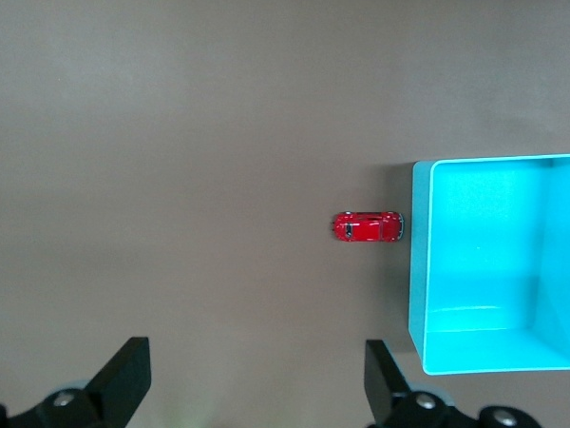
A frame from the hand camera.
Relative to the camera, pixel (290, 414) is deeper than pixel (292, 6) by 161 millimetres.
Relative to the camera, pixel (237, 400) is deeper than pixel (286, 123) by 117 millimetres.
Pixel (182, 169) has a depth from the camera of 583 millimetres.
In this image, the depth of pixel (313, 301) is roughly 634 millimetres.
